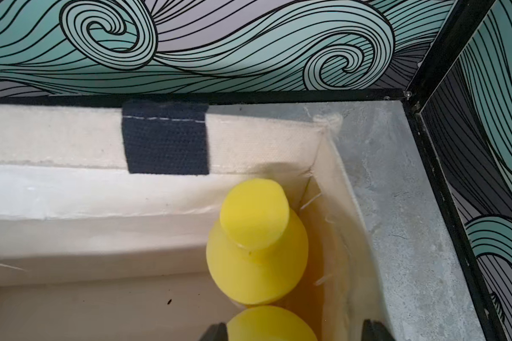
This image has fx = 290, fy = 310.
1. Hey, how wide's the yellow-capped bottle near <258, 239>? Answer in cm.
~4.8 cm
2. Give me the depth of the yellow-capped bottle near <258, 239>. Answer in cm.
~11.5 cm
